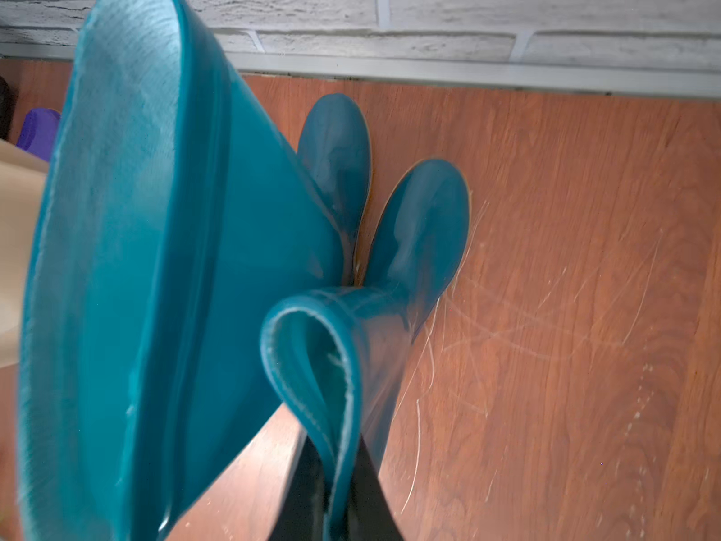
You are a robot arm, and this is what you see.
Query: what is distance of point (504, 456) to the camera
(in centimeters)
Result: 31.5 cm.
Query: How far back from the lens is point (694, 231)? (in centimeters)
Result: 29.4 cm.
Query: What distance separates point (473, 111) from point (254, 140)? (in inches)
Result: 11.4 in.
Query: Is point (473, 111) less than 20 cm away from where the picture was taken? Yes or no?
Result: No.
